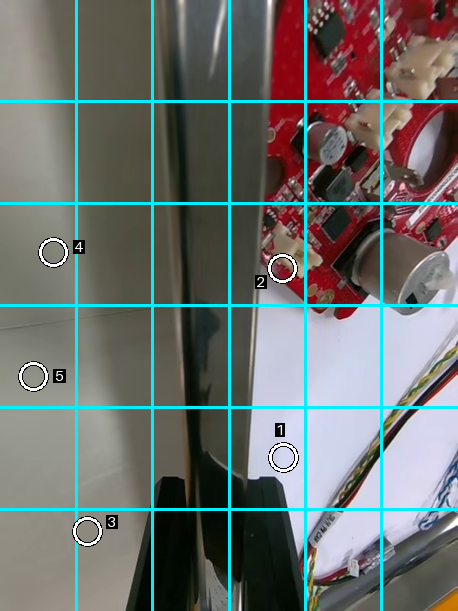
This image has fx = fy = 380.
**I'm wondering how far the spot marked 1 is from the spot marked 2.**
9.9 centimeters

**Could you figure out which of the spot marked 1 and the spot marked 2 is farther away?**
the spot marked 1

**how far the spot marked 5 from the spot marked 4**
3.4 centimeters

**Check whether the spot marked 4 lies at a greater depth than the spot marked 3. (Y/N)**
N

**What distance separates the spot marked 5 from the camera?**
9.5 centimeters

